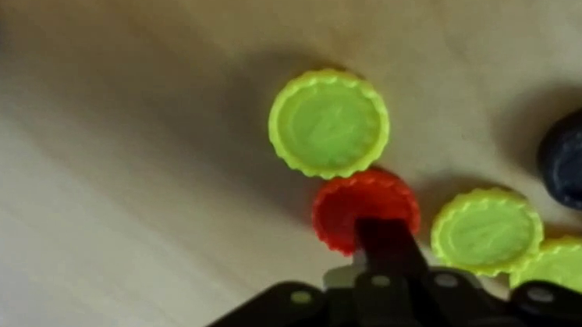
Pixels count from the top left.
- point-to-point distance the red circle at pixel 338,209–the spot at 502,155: 48 millimeters
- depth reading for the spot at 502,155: 159 millimeters
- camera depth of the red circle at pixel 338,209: 168 millimeters
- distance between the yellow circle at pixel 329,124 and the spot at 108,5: 63 millimeters
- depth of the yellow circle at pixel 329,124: 152 millimeters
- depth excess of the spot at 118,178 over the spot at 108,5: 33 millimeters
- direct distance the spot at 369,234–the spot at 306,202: 26 millimeters
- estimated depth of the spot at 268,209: 178 millimeters
